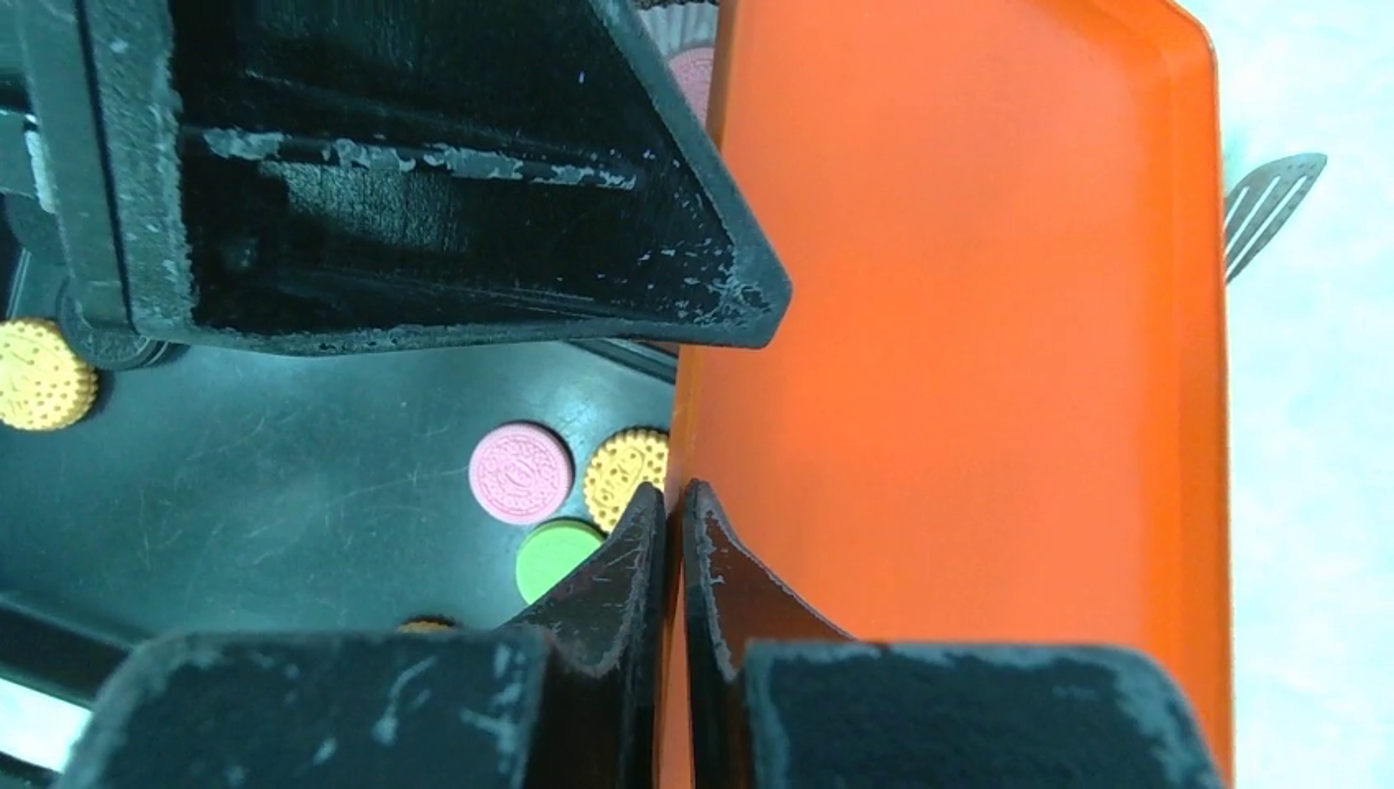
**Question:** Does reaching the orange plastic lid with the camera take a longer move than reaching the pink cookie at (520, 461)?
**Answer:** no

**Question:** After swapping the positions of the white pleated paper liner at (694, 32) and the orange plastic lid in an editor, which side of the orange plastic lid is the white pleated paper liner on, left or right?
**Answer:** right

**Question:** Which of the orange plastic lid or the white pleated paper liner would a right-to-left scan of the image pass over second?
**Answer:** the white pleated paper liner

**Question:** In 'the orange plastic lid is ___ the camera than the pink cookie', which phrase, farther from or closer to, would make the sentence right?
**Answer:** closer to

